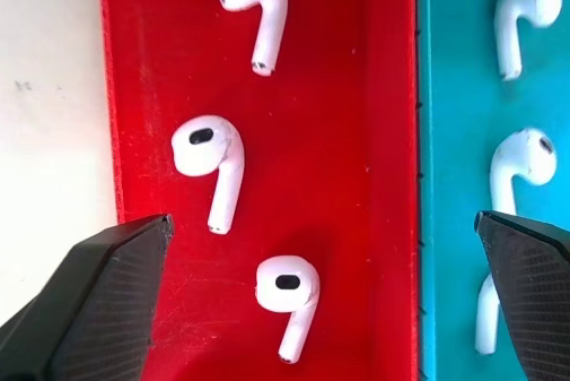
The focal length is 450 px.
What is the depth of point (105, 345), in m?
0.07
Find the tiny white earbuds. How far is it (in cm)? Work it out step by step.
Location: (212, 152)
Endpoints: (190, 120), (236, 204)
Apparent size = sqrt((236 - 190)^2 + (204 - 120)^2) = 96 px
True size: about 3.2 cm
Distance = focal length * true size / apparent size = 450 * 3.2 / 96 = 15.0 cm
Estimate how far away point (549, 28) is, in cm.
16.9
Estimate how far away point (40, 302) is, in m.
0.06
